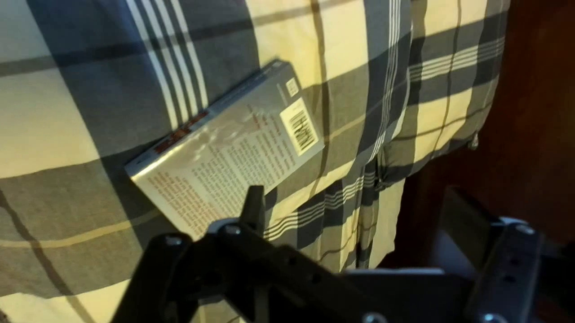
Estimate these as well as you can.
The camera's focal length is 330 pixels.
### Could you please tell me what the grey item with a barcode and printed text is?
A book.

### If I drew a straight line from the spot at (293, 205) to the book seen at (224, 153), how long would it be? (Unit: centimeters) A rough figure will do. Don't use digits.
eighteen centimetres

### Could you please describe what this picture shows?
A paperback book lies with its back cover facing up on plaid fabric in dark blue, cream and grey, with black gripper parts along the bottom of the view.

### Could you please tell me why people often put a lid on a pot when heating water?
A lid traps heat and steam, so the water boils sooner.

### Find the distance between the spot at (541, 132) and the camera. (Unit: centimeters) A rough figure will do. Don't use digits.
ninety centimetres

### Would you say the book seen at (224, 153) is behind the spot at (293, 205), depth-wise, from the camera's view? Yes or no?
no

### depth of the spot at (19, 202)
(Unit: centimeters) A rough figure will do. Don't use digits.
twenty-six centimetres

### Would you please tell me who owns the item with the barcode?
I can't tell from the photo.

